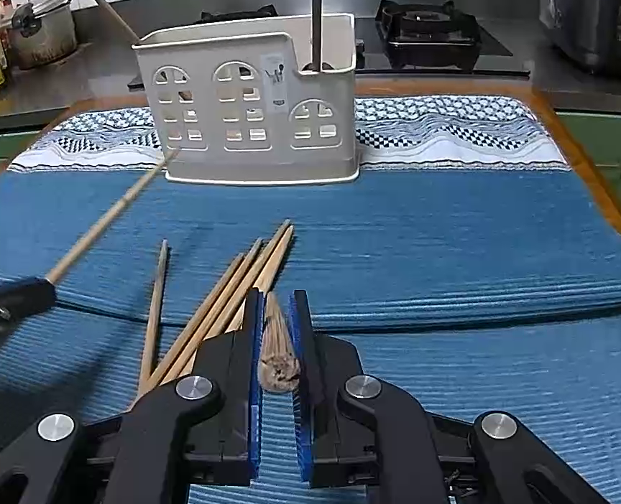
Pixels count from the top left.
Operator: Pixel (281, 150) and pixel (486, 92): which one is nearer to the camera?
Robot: pixel (281, 150)
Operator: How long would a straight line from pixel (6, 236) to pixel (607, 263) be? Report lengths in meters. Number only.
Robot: 0.529
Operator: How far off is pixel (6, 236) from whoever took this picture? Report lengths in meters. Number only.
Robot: 0.365
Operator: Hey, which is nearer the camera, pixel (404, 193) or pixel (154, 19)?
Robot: pixel (404, 193)
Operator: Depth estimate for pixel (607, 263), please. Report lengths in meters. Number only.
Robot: 0.274
